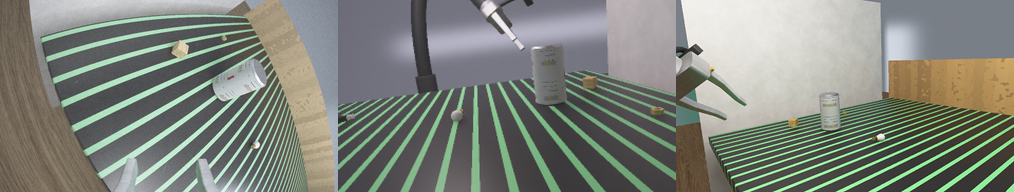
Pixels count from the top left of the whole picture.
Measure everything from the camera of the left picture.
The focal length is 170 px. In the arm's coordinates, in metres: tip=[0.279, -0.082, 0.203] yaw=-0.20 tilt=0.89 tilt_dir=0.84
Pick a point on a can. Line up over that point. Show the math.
Can: pixel (239, 80)
Going straight down, the gripper lands at: (125, 160)
Error right in the image ≈ 0.206 m
Error up in the image ≈ 0.158 m
Image right, in the arm's axes = (cos(yaw), sin(yaw)) = (cos(-0.20), sin(-0.20)) = (0.980, -0.199)
Image up, in the arm's axes = (-sin(yaw), cos(yaw)) = (0.199, 0.980)
Move = error right × image right + error up × image up = 0.206 × (0.980, -0.199) + 0.158 × (0.199, 0.980) = (0.233, 0.114) m
Goal = tip + move = (0.279, -0.082) + (0.233, 0.114) = (0.512, 0.032) m
Length of the move = √(0.233² + 0.114²) = 0.259 m
Lined up already (within 0.02 m)? 0.259 ≥ 0.02, so no
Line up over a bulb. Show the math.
Bulb: pixel (255, 145)
Going straight down, the gripper lands at: (125, 160)
Error right in the image ≈ 0.363 m
Error up in the image ≈ 0.028 m
Image right, in the arm's axes = (cos(yaw), sin(yaw)) = (cos(-0.20), sin(-0.20)) = (0.980, -0.199)
Image up, in the arm's axes = (-sin(yaw), cos(yaw)) = (0.199, 0.980)
Move = error right × image right + error up × image up = 0.363 × (0.980, -0.199) + 0.028 × (0.199, 0.980) = (0.361, -0.045) m
Goal = tip + move = (0.279, -0.082) + (0.361, -0.045) = (0.640, -0.127) m
Length of the move = √(0.361² + (-0.045)²) = 0.364 m
Lined up already (within 0.02 m)? 0.364 ≥ 0.02, so no
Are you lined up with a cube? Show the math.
Cube: pixel (180, 49)
Going straight down, the gripper lands at: (125, 160)
Error right in the image ≈ 0.090 m
Error up in the image ≈ 0.219 m
Image right, in the arm's axes = (cos(yaw), sin(yaw)) = (cos(-0.20), sin(-0.20)) = (0.980, -0.199)
Image up, in the arm's axes = (-sin(yaw), cos(yaw)) = (0.199, 0.980)
Move = error right × image right + error up × image up = 0.090 × (0.980, -0.199) + 0.219 × (0.199, 0.980) = (0.132, 0.197) m
Goal = tip + move = (0.279, -0.082) + (0.132, 0.197) = (0.411, 0.115) m
Length of the move = √(0.132² + 0.197²) = 0.237 m
Lined up (within 0.02 m)? 0.237 ≥ 0.02, so no
